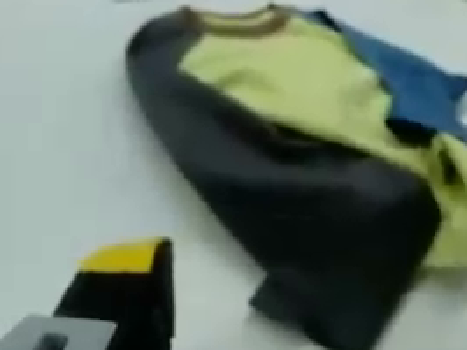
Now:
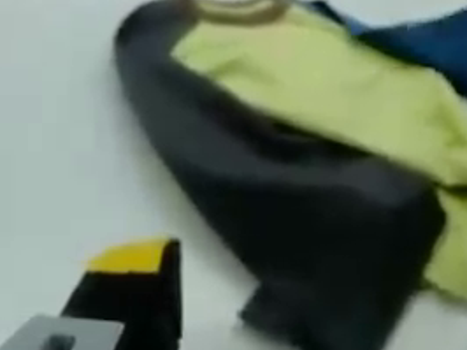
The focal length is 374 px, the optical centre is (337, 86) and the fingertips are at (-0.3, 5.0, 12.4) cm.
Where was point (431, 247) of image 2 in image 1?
[430, 240]
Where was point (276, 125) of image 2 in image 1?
[281, 131]
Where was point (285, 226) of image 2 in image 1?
[291, 221]
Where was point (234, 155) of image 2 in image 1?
[242, 159]
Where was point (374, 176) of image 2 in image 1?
[373, 175]
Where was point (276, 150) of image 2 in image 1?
[282, 154]
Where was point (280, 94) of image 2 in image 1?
[283, 101]
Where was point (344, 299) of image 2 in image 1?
[347, 288]
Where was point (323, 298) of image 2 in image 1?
[328, 288]
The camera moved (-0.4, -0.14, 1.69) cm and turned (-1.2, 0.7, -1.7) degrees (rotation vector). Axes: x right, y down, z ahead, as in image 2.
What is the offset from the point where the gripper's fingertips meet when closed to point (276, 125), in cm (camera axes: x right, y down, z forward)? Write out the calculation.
In image 1: (281, 131)
Lens distortion: small
With the camera's turn undone = (281, 131) rotated by (1.2, -0.7, 1.7) degrees = (275, 121)
Disparity in y = 121 - 125 = -4 px, too small to triangulate
Estimated depth ≈ 23.7 cm
Right of the camera = (x - centre x) · depth / focal length = (276 - 337) · 23.7 / 374 = -3.9 cm
Down from the camera = (y - centre y) · depth / focal length = (125 - 86) · 23.7 / 374 = 2.5 cm
Offset = (right, down, depth) - fingertips = (-3.9, 2.5, 23.7) - (-0.3, 5.0, 12.4) = (-3.6, -2.5, 11.3) cm
Between the fingers? no
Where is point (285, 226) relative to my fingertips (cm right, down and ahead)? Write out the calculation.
In image 1: (291, 221)
Lens distortion: small
With the camera's turn undone = (291, 221) rotated by (1.2, -0.7, 1.7) degrees = (283, 211)
Disparity in y = 211 - 226 = -15 px
Pixels from centre = 211 - 86 = 125 px
Depth = (focal length · move down - pixels from centre · move ahead) / disparity = (374 · (-0.14) - 125 · 1.69) / (-15) = (-52.36 - 211.25) / (-15) = -263.61 / (-15) = 17.6 cm
Right of the camera ≈ -2.6 cm
Down from the camera ≈ 6.9 cm
Offset = (right, down, depth) - fingertips = (-2.6, 6.9, 17.6) - (-0.3, 5.0, 12.4) = (-2.3, 1.9, 5.2) cm
Between the fingers? no
